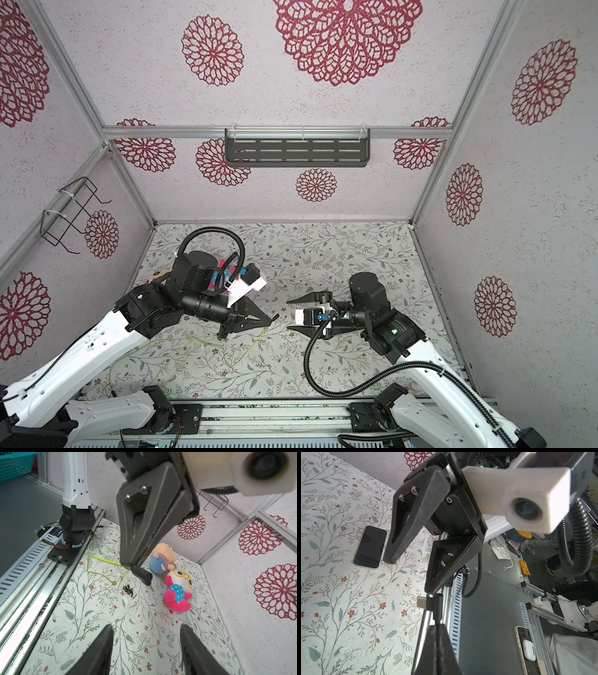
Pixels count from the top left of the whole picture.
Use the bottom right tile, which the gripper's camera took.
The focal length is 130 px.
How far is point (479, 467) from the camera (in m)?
0.116
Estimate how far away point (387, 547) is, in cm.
10.6
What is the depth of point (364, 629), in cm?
31.6
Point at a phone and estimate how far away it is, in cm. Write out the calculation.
Pixel: (369, 547)
Opposite edges: (365, 567), (376, 527)
Size in the image = √((376 - 365)² + (567 - 527)²) = 41 px
Physical size ≈ 13.8 cm
Distance from the camera = focal length · physical size / size in the image = 130 · 13.8 / 41 = 43.8 cm
